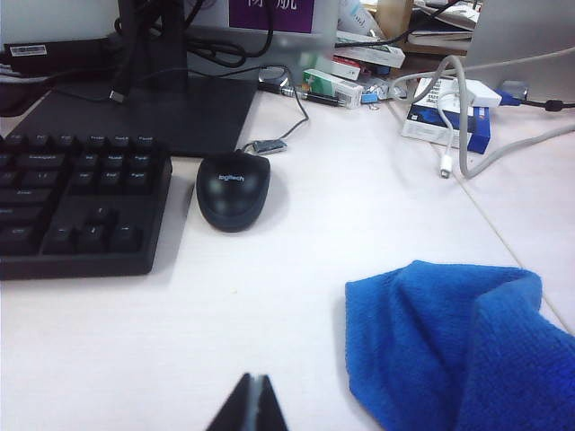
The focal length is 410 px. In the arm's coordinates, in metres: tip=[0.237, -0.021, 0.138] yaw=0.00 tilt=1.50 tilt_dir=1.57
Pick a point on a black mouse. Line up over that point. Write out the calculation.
Black mouse: at (234, 189)
Spot straight below the gripper: below the picture
Offset right in the picture: about -0.038 m
Offset up in the picture: about 0.222 m
Picture right, in the arm's axes = (cos(yaw), sin(yaw)) = (cos(0.00), sin(0.00)) = (1.000, 0.000)
Picture up, in the arm's axes = (-sin(yaw), cos(yaw)) = (0.000, 1.000)
Move = offset right * picture right + offset up * picture up = -0.038 * (1.000, 0.000) + 0.222 * (0.000, 1.000) = (-0.038, 0.222) m
Target = tip + move = (0.237, -0.021) + (-0.038, 0.222) = (0.199, 0.201) m
Length of the move = sqrt((-0.038)^2 + 0.222^2) = 0.225 m
Lined up already (within 0.02 m)? 0.225 >= 0.02, so no
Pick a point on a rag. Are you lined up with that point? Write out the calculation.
Rag: at (459, 346)
Spot straight below the gripper: below the picture
Offset right in the picture: about 0.102 m
Offset up in the picture: about 0.090 m
Picture right, in the arm's axes = (cos(yaw), sin(yaw)) = (cos(0.00), sin(0.00)) = (1.000, 0.000)
Picture up, in the arm's axes = (-sin(yaw), cos(yaw)) = (0.000, 1.000)
Move = offset right * picture right + offset up * picture up = 0.102 * (1.000, 0.000) + 0.090 * (0.000, 1.000) = (0.102, 0.090) m
Target = tip + move = (0.237, -0.021) + (0.102, 0.090) = (0.339, 0.069) m
Length of the move = sqrt(0.102^2 + 0.090^2) = 0.136 m
Lined up (within 0.02 m)? 0.136 >= 0.02, so no
